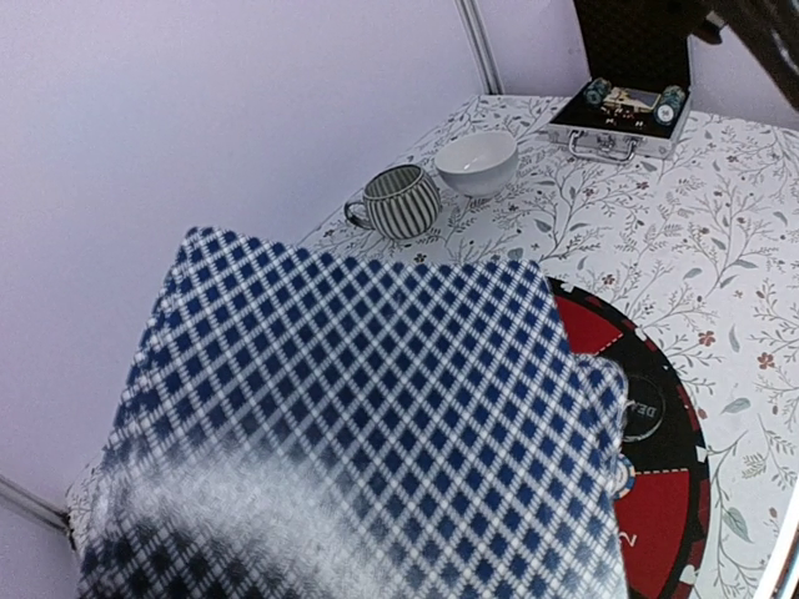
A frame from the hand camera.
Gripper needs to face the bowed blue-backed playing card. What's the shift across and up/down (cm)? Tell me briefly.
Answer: Correction is 0.7 cm left and 5.0 cm up.
